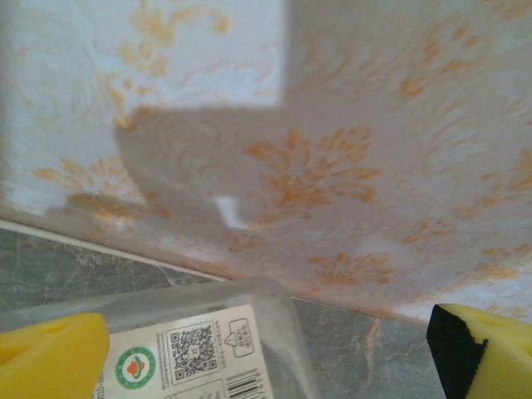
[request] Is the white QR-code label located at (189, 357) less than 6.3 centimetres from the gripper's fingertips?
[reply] yes
